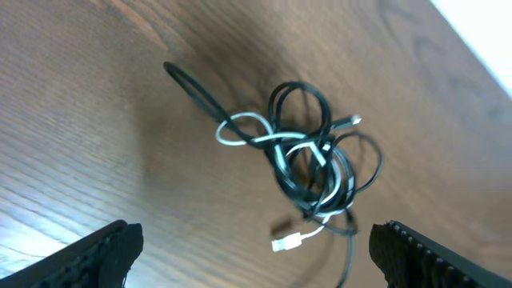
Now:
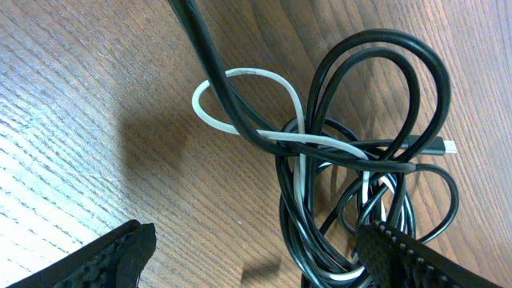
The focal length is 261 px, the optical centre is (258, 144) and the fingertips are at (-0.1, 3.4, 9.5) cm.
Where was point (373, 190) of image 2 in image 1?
[323, 156]
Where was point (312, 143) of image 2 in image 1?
[278, 138]
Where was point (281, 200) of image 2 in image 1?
[273, 174]
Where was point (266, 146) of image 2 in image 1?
[257, 146]
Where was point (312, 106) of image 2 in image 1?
[270, 121]
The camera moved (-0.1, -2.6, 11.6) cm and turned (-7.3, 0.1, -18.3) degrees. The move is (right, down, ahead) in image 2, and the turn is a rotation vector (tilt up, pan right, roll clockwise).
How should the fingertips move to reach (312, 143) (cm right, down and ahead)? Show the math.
Same point in image 1: (278, 138)
Lens distortion: small, but the point shifts too little to triangulate reliably
Depth ≈ 10.9 cm
Right of the camera = (x - centre x) × depth / focal length = (312 - 258) × 10.9 / 261 = 2.3 cm
Down from the camera = (y - centre y) × depth / focal length = (143 - 144) × 10.9 / 261 = 0.0 cm
Offset = (right, down, depth) - fingertips = (2.3, 0.0, 10.9) - (-0.1, 3.4, 9.5) = (2.4, -3.4, 1.4) cm
Between the fingers? no
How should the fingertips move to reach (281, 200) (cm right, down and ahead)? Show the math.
Same point in image 1: (273, 174)
Lens distortion: small
With the camera's turn undone = (273, 174) rotated by (7.3, -0.1, 18.3) degrees = (268, 144)
Parallax in y = 144 - 200 = -56 px
Pixels from centre = 144 - 144 = 0 px
Depth = (focal length × move down - pixels from centre × move ahead) / parallax = (261 × (-2.6) - 0 × 11.6) / (-56) = (-678.6 - 0) / (-56) = -678.6 / (-56) = 12.1 cm
Right of the camera = (x - centre x) × depth / focal length = (281 - 258) × 12.1 / 261 = 1.1 cm
Down from the camera = (y - centre y) × depth / focal length = (200 - 144) × 12.1 / 261 = 2.6 cm
Offset = (right, down, depth) - fingertips = (1.1, 2.6, 12.1) - (-0.1, 3.4, 9.5) = (1.2, -0.8, 2.6) cm
Between the fingers? no
